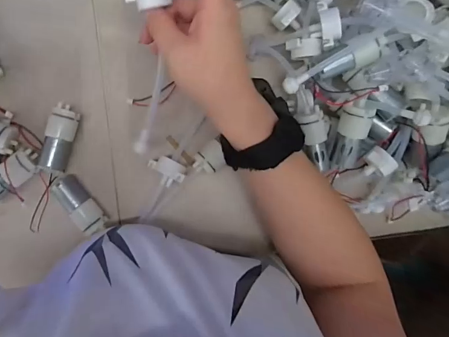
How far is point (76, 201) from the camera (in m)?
0.329
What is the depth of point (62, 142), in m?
0.326
